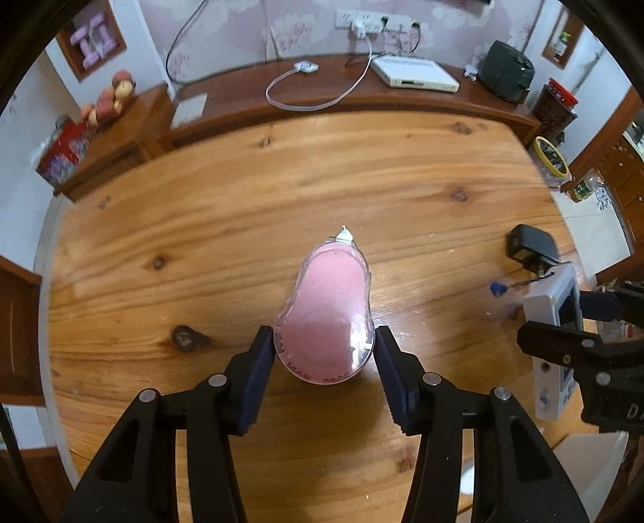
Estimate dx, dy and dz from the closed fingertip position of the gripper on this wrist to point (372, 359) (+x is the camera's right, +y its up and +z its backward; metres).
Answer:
(0.032, -0.023, -0.017)

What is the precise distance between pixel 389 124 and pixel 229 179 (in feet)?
0.548

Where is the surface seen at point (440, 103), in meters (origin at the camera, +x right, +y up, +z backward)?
(0.435, 0.608, -0.685)

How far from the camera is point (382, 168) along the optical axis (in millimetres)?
196

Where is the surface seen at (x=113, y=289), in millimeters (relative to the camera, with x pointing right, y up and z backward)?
(-186, -18, -160)

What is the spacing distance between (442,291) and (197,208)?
20.3 centimetres

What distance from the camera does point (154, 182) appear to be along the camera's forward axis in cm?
19.5

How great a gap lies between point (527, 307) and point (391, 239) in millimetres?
107

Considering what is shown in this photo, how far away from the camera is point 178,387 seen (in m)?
0.139

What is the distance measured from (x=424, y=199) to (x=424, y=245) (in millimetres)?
42

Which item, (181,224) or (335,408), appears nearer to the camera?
(335,408)

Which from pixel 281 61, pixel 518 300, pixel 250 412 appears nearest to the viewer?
pixel 250 412

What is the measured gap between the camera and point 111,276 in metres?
0.164

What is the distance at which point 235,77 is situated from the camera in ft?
2.356

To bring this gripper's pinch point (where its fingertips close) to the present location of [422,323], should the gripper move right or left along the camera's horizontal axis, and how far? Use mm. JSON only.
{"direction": "right", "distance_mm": 68}

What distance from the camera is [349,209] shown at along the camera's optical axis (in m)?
0.182

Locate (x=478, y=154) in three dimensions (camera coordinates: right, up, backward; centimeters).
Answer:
(16.9, 12.5, -20.9)

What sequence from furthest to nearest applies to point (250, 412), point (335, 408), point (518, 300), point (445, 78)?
point (445, 78)
point (518, 300)
point (335, 408)
point (250, 412)

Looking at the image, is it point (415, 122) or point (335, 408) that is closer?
point (335, 408)

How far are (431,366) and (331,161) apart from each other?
0.178 metres

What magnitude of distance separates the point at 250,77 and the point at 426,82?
0.658 m

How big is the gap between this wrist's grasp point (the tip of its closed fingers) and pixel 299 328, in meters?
0.038

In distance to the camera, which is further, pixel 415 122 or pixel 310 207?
pixel 415 122

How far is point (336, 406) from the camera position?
0.454ft

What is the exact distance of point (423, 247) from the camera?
6.81 inches

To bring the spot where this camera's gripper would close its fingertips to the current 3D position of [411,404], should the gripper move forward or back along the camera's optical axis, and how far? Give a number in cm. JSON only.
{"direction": "back", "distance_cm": 7.1}

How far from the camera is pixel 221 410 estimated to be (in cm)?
6.0
